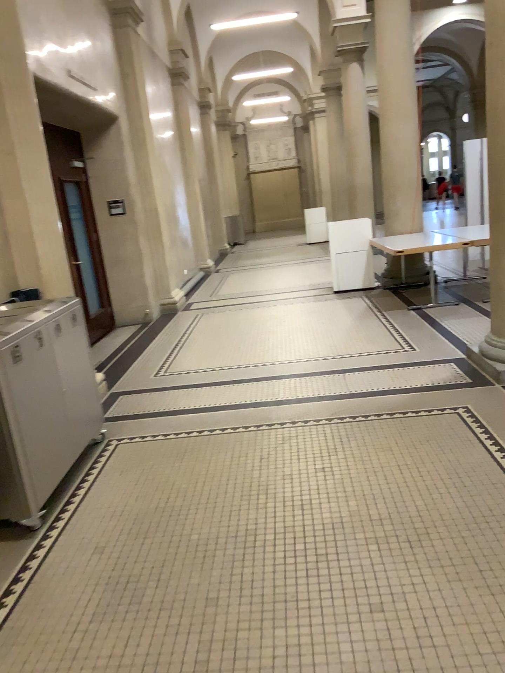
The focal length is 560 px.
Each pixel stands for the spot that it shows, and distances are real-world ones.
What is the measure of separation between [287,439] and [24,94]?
9.92ft

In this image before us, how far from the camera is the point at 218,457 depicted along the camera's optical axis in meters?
3.39

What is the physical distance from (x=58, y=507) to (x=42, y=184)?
2329 millimetres

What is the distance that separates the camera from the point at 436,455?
10.1 ft

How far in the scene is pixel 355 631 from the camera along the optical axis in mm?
1943

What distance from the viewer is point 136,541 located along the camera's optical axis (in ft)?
8.64

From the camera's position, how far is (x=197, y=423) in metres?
3.95

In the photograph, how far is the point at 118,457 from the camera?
3559mm

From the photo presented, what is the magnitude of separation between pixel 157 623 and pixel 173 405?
2.33 meters

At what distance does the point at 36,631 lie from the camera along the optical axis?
2.13 meters

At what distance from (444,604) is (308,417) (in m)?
1.86

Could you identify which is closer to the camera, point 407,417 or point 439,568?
point 439,568

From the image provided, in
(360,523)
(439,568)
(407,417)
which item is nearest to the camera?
(439,568)

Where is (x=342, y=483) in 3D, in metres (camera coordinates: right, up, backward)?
(0.47, -0.80, -2.91)

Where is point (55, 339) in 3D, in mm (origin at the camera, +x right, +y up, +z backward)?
(-1130, -58, -3234)

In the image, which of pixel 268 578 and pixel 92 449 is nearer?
pixel 268 578

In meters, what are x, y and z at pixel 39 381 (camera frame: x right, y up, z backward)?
(-1.11, -0.27, -2.95)

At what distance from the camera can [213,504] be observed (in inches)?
113

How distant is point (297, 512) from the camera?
8.88ft

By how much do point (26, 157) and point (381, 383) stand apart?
307 centimetres

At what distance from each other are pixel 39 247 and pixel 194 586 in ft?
9.20

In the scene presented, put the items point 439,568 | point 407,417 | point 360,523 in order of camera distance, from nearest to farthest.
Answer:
point 439,568 < point 360,523 < point 407,417
